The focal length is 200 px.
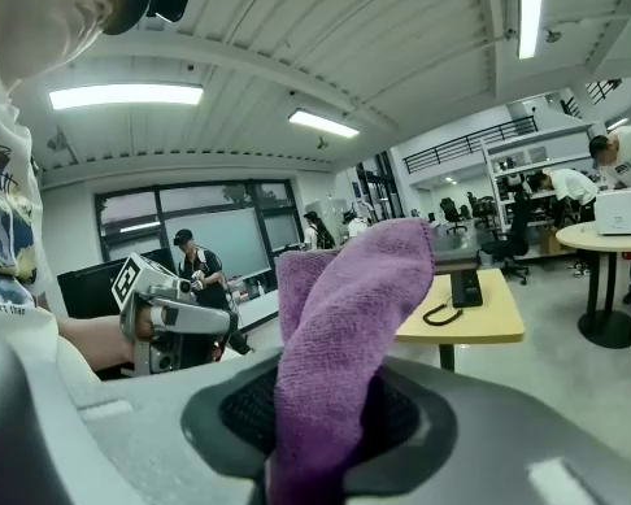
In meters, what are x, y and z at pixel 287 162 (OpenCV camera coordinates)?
(-0.550, -1.750, 3.674)

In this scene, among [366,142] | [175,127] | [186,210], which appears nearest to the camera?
[175,127]

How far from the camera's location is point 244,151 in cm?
296.5

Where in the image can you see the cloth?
(339, 343)

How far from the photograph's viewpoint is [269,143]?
115.85 inches

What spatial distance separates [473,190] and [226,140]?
8.748m

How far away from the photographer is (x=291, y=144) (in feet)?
10.434

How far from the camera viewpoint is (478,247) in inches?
115.48

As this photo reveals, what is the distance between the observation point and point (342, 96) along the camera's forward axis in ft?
6.720

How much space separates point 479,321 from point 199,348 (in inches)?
29.17

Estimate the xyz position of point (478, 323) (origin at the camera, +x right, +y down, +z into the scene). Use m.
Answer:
(0.516, 0.225, 0.494)

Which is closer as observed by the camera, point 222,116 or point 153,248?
point 222,116

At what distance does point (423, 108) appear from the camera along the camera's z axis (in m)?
2.596

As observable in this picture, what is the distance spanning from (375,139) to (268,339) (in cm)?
408.1

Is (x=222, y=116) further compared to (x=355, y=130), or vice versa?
(x=355, y=130)

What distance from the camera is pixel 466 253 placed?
288.2 centimetres

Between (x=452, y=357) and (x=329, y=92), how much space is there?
8.612 feet

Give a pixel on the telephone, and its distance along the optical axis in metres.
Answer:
[468,288], 0.632 metres

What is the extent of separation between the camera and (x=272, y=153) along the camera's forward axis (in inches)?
131.84
